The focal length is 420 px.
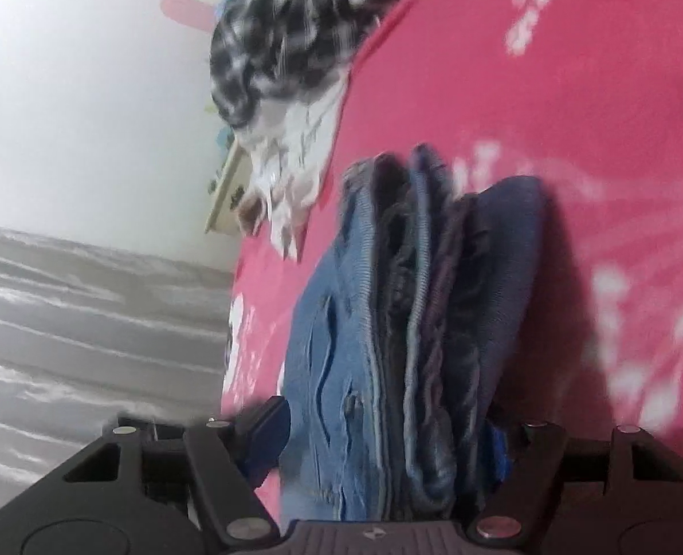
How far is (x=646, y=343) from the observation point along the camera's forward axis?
0.122 meters

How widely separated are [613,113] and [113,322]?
1725mm

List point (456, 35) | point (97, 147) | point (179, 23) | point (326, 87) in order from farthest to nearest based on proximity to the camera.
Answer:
1. point (97, 147)
2. point (179, 23)
3. point (326, 87)
4. point (456, 35)

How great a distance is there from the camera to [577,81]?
169mm

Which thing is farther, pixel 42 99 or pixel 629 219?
pixel 42 99

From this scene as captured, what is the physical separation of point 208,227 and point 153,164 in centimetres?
37.5

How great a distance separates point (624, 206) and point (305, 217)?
463mm

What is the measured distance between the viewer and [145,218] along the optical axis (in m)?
1.727

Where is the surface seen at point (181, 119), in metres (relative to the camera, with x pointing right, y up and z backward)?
(-0.675, 0.661, -1.613)

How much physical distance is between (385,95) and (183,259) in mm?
1620

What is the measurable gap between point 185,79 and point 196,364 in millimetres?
1155

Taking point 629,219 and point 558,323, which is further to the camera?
point 558,323

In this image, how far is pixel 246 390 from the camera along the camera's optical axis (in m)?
0.638

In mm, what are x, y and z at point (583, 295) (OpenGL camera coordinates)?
(98, -7, -154)

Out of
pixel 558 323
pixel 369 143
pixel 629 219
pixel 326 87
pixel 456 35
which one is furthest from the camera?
pixel 326 87

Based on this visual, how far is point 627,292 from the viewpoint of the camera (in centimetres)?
13.4

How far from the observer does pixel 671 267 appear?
0.385ft

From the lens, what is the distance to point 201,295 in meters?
1.739

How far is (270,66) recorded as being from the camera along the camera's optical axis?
0.587m

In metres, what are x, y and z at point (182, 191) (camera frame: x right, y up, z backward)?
(-0.698, 0.378, -1.749)

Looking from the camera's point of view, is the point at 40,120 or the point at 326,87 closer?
the point at 326,87

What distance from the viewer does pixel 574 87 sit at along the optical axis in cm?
17.0
